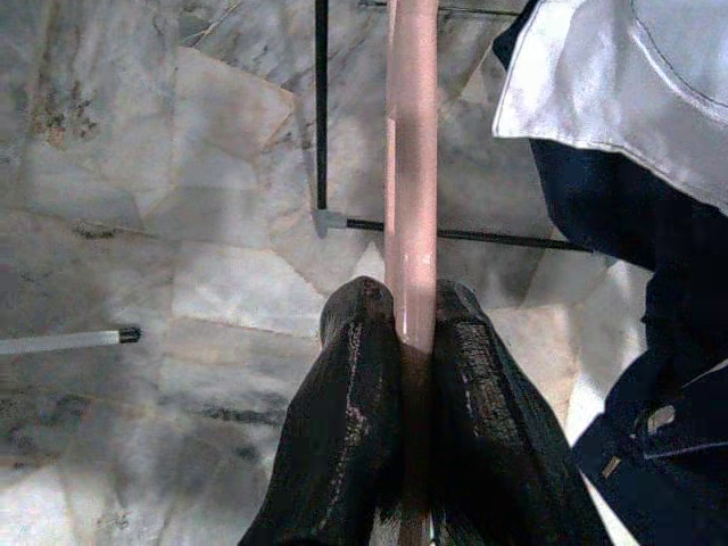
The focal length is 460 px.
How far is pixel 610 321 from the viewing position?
2.632ft

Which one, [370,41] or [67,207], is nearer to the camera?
[67,207]

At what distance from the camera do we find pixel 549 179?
1.117ft

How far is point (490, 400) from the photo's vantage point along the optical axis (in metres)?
0.060

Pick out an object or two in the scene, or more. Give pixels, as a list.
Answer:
- pink hanger (411,160)

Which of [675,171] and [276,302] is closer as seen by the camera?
[675,171]

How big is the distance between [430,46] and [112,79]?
1068 millimetres

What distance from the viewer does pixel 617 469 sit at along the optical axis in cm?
27.2

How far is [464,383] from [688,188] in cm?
22.2

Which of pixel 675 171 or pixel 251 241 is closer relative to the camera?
pixel 675 171

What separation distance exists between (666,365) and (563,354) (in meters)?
0.525

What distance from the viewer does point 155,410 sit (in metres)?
0.717

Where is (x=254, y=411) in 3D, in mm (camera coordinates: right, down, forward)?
(-174, 227, 723)

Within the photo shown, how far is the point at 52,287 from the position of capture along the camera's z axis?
0.793 meters

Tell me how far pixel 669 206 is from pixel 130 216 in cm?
83.7

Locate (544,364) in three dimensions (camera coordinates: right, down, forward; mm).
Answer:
(301, 164, 768)

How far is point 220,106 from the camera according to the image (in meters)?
0.933

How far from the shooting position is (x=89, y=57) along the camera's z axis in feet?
3.155
